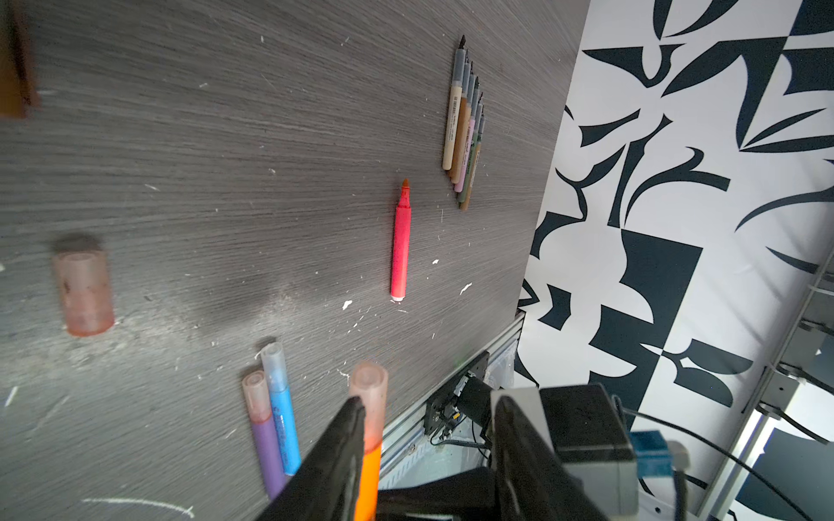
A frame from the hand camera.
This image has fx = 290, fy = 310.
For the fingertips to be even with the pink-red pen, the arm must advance 20.2 centimeters.
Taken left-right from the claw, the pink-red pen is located 2.4 centimeters left.
